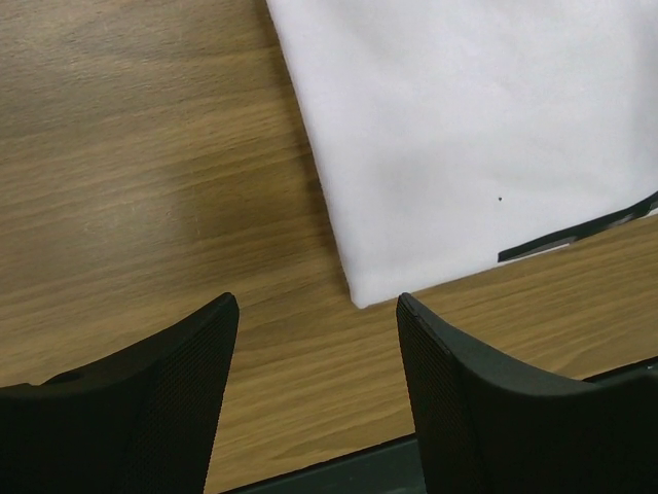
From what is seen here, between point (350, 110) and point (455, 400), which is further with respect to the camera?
point (350, 110)

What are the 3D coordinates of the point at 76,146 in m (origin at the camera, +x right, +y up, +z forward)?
(-0.092, 0.038, 0.144)

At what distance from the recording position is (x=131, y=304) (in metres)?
0.176

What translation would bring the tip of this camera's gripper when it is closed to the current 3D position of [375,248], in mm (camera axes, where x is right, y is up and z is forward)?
(26, 20, 29)

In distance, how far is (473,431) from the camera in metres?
0.070

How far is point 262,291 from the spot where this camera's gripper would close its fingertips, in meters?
0.046

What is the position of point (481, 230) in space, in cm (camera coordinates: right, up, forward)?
(6.9, 1.0, 18.5)

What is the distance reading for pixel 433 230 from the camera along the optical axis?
0.592 ft

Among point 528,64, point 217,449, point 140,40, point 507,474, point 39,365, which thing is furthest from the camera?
point 217,449

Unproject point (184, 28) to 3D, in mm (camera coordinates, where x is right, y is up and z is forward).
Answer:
(-50, 75, 134)

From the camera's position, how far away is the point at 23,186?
14.6 centimetres

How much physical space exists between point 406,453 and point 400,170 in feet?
0.656

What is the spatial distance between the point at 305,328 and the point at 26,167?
0.437ft

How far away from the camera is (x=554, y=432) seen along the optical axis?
0.163ft

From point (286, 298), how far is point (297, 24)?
0.378 feet

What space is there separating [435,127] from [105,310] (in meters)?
0.161

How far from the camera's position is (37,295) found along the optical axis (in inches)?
6.52

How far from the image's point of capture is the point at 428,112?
0.521 ft

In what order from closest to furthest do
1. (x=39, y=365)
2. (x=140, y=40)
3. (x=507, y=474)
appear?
(x=507, y=474)
(x=140, y=40)
(x=39, y=365)

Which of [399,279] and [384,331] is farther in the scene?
[384,331]

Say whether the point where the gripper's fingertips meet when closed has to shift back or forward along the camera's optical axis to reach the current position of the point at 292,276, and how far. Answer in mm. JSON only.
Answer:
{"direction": "forward", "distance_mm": 38}

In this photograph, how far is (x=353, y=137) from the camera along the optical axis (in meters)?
0.156

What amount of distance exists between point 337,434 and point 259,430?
4.9 cm

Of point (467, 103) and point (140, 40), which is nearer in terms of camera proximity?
point (140, 40)

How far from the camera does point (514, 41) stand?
0.510 ft

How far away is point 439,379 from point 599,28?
0.161m

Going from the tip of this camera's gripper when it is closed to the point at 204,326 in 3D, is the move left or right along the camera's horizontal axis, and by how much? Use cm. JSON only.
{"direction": "left", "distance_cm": 2.9}
